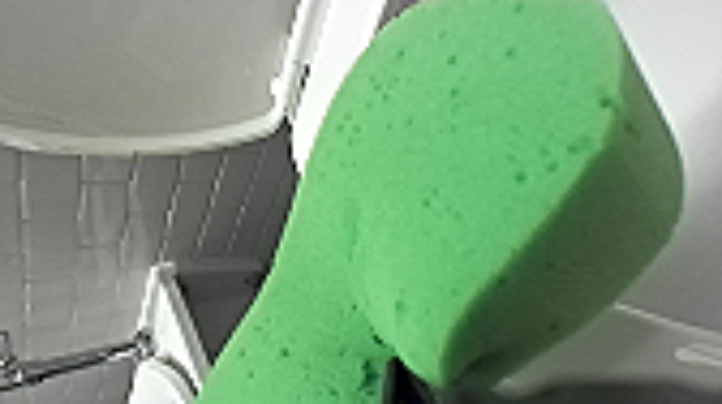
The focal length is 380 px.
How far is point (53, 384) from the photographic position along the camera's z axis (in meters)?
0.95

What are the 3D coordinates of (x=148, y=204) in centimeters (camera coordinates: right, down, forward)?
(-40.6, -0.2, 75.0)

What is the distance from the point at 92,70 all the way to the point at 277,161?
1.744ft

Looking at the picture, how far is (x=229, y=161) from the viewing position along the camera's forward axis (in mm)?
784

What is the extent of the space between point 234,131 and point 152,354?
0.74 meters

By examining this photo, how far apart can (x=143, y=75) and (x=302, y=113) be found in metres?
0.15

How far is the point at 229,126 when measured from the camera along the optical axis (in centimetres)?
38.5

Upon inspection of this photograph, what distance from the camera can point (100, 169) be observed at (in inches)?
25.68

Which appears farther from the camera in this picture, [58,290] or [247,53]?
[58,290]

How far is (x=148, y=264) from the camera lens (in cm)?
85.5

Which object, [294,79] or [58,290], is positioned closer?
[294,79]

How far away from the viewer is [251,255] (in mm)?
1025

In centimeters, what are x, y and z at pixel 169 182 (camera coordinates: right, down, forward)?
(-35.8, -4.5, 74.1)

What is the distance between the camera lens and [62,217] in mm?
669

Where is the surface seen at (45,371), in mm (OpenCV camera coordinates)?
(-622, 339, 757)

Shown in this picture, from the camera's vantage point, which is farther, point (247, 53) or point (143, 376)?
point (143, 376)

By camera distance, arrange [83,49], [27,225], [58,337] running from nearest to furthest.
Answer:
1. [83,49]
2. [27,225]
3. [58,337]

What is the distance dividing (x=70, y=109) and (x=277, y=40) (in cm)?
19.2

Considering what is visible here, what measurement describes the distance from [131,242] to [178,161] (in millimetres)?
226

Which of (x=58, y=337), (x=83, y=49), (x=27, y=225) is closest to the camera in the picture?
(x=83, y=49)

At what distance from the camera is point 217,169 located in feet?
2.57

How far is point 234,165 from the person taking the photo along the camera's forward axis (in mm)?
798

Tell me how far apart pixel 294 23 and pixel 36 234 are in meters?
0.64
